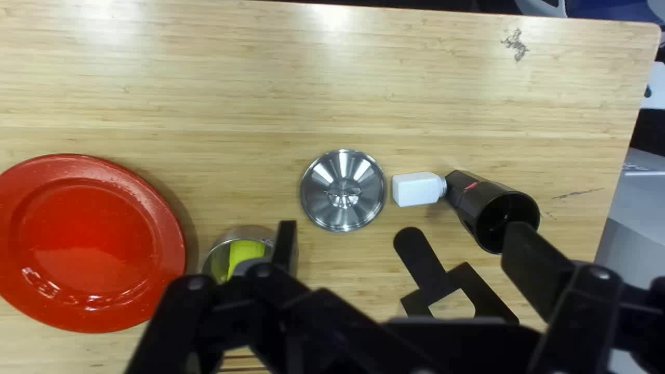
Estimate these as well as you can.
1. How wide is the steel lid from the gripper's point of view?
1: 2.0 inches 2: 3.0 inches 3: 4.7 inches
3: 4.7 inches
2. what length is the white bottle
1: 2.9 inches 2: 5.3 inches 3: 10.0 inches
1: 2.9 inches
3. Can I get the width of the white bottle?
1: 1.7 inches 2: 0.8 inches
1: 1.7 inches
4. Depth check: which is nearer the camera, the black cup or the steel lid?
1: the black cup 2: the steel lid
1: the black cup
